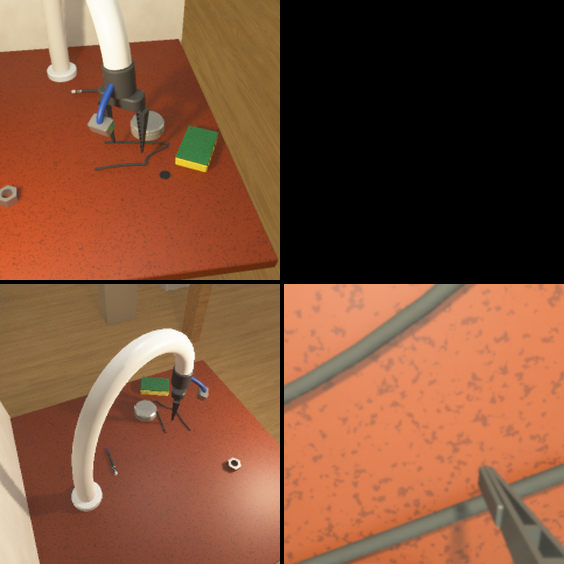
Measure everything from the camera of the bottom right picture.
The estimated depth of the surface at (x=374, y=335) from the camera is 0.143 m.
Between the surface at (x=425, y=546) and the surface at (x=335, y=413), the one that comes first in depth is the surface at (x=335, y=413).
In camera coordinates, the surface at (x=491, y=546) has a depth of 0.194 m.
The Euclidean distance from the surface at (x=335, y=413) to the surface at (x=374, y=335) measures 0.036 m.
